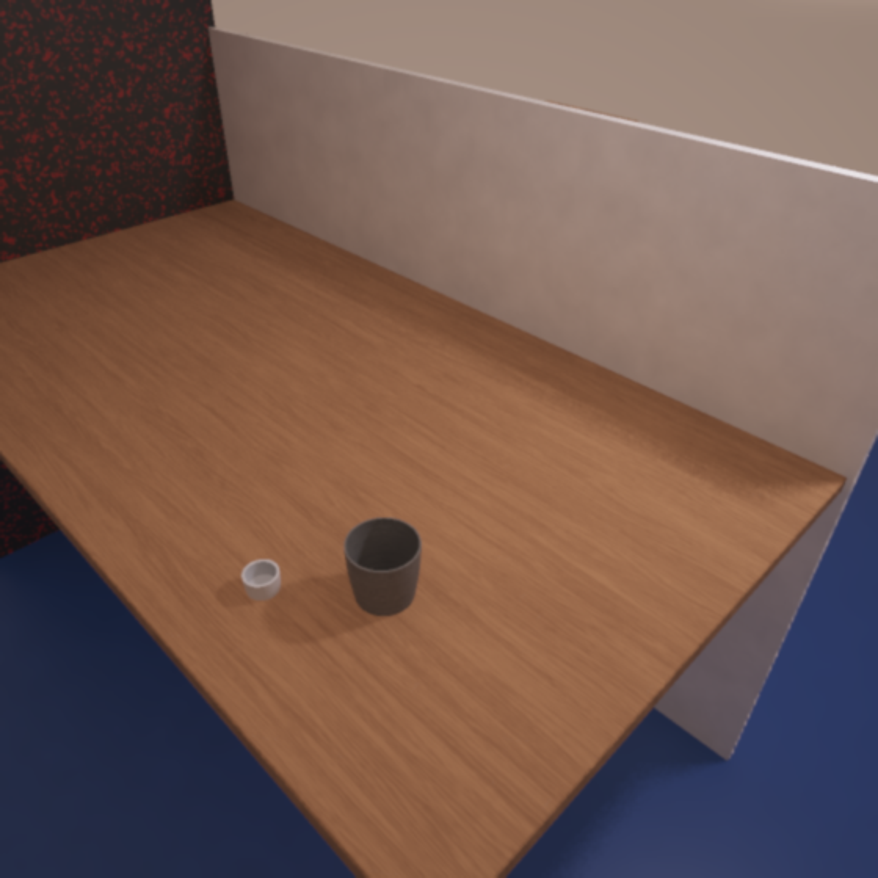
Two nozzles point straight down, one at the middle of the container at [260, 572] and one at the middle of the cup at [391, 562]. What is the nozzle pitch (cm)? 15.6
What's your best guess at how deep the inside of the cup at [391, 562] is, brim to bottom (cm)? 8.5
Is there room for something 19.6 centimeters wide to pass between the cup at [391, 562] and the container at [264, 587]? Nope
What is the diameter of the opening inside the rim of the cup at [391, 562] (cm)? 8.9
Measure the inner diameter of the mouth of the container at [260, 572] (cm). 4.0
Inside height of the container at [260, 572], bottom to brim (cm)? 2.3
